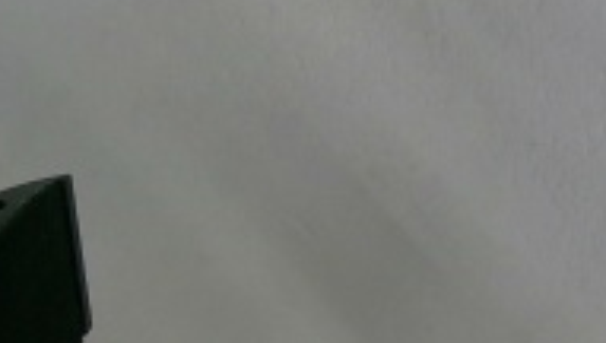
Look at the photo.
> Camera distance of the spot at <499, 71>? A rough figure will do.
About 7 inches
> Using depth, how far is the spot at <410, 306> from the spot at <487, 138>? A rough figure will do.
About 2 inches
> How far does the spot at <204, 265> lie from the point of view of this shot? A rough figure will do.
About 7 inches
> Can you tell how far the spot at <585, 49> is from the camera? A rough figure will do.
About 7 inches
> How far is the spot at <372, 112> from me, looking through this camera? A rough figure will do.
About 7 inches
